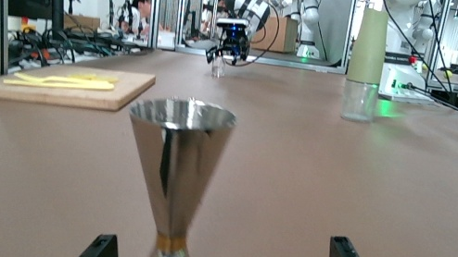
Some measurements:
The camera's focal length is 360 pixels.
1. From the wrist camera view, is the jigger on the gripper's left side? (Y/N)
Y
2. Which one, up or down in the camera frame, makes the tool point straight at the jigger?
up
